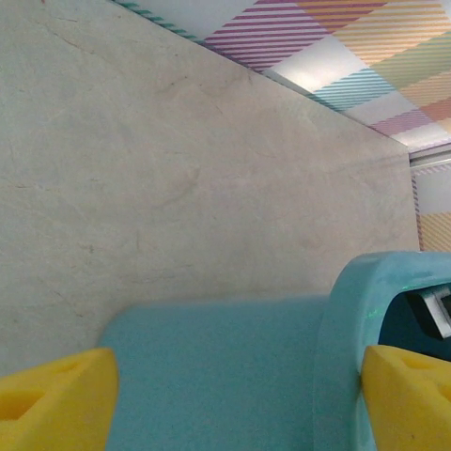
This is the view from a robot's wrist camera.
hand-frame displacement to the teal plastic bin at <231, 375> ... 0.1 inches to the left, 1.8 inches down, 1.5 inches forward
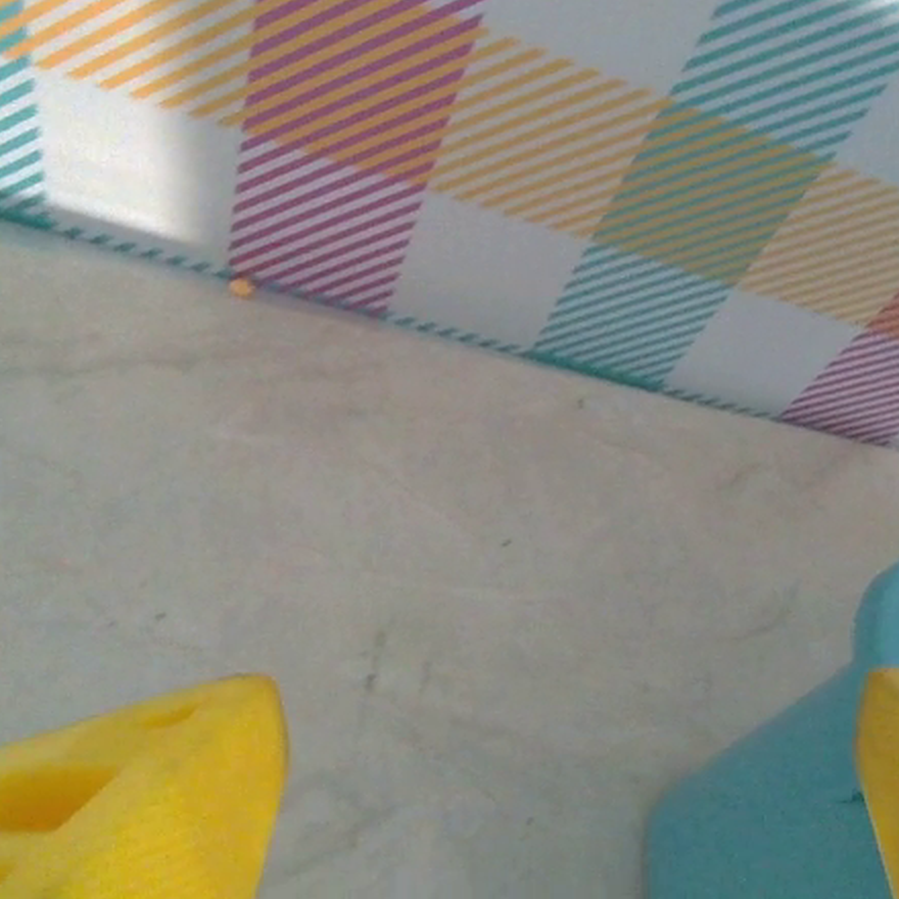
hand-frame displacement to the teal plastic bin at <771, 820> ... 2.5 inches to the right, 5.7 inches down, 3.7 inches forward
